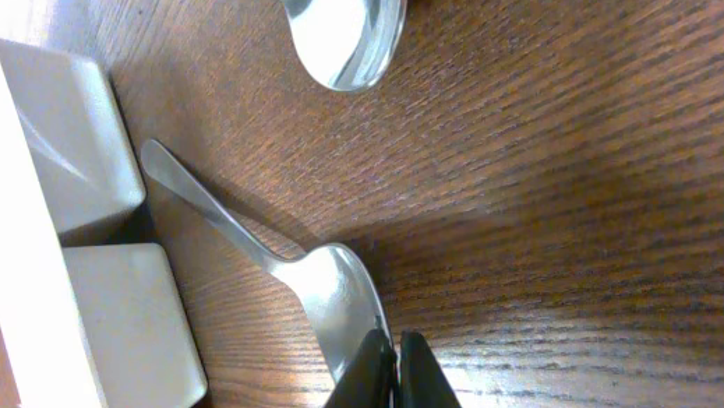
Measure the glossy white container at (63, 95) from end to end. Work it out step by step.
Actual span ≈ 9.2 cm
Edges: (47, 50), (108, 234)
Apparent span = √((108 − 47)² + (234 − 50)²) = 194 px
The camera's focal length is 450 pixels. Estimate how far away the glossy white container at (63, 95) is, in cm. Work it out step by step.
Depth = focal length × actual span ÷ apparent span = 450 × 9.2 ÷ 194 = 21.3 cm
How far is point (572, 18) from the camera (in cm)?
7.8
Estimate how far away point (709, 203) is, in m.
0.07
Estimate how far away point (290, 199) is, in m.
0.15
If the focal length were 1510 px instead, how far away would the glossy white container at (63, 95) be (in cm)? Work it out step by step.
Depth = focal length × actual span ÷ apparent span = 1510 × 9.2 ÷ 194 = 71.6 cm
